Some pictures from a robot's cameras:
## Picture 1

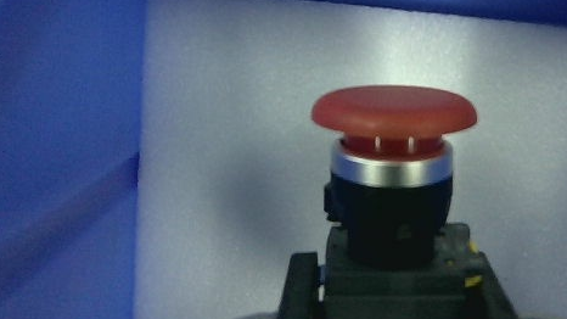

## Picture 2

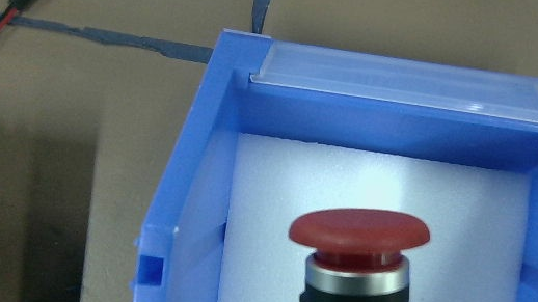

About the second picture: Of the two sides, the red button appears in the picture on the right.
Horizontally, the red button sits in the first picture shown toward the right.
